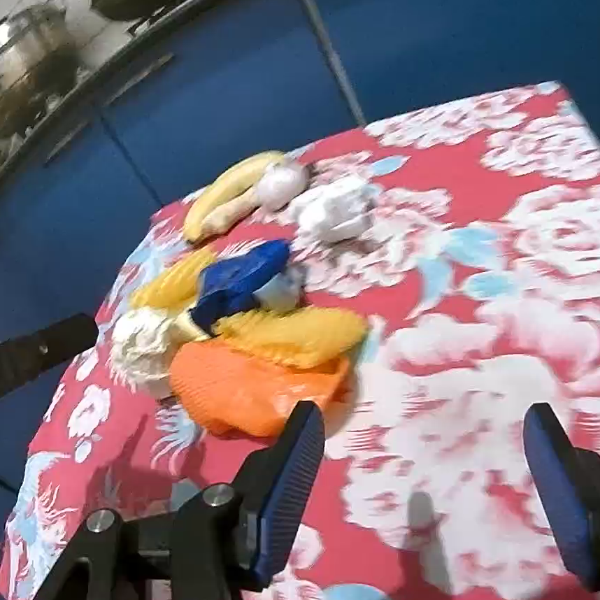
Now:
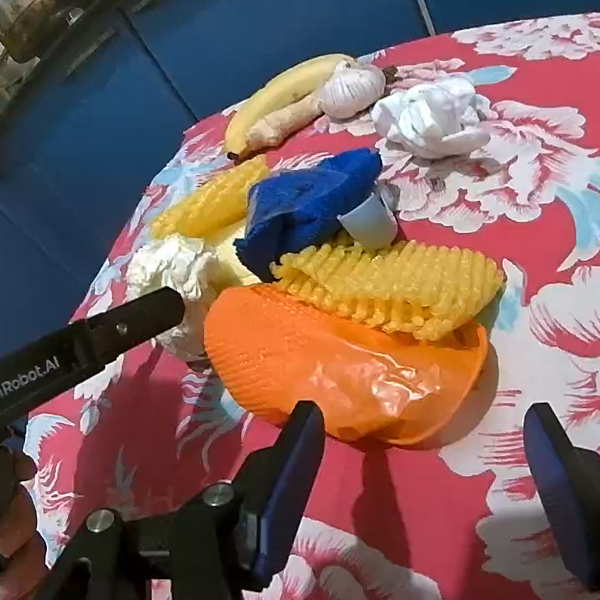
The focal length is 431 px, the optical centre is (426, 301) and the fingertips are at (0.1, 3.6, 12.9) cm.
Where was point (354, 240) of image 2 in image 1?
[270, 307]
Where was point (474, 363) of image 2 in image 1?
[332, 382]
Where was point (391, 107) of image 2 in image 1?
[301, 204]
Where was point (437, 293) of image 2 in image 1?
[310, 338]
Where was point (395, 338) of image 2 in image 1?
[288, 369]
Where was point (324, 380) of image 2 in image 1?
[244, 398]
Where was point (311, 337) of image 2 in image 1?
[237, 371]
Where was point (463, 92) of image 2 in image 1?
[354, 189]
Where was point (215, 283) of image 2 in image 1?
[176, 340]
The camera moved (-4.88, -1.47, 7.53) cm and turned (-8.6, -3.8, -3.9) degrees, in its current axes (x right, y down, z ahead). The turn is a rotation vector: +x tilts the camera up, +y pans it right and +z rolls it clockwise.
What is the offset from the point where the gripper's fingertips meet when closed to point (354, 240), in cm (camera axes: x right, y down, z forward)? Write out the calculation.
Match in image 1: (270, 307)
Lens distortion: too large to triangulate
Depth ≈ 19.0 cm
Right of the camera = (x - centre x) × depth / focal length = (354 - 426) × 19.0 / 431 = -3.2 cm
Down from the camera = (y - centre y) × depth / focal length = (240 - 301) × 19.0 / 431 = -2.7 cm
From the fingertips = (right, down, depth) - fingertips = (-3.2, -2.7, 19.0) - (0.1, 3.6, 12.9) = (-3.3, -6.3, 6.1) cm
Between the fingers? no
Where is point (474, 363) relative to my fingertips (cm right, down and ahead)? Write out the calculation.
Match in image 1: (332, 382)
Lens distortion: small
With the camera's turn undone = (332, 382) rotated by (8.6, 3.8, 3.9) degrees = (360, 310)
Parallax in x = 360 - 474 = -114 px
Pixels from centre = 360 - 426 = -66 px
Depth = (focal length × move right - pixels from centre × move ahead) / parallax = (431 × (-4.88) - (-66) × 7.53) / (-114) = (-2103.28 - (-496.98)) / (-114) = -1606.3 / (-114) = 14.1 cm
Right of the camera = (x - centre x) × depth / focal length = (474 - 426) × 14.1 / 431 = 1.6 cm
Down from the camera = (y - centre y) × depth / focal length = (363 - 301) × 14.1 / 431 = 2.0 cm
From the fingertips = (right, down, depth) - fingertips = (1.6, 2.0, 14.1) - (0.1, 3.6, 12.9) = (1.5, -1.6, 1.2) cm
Between the fingers? maybe
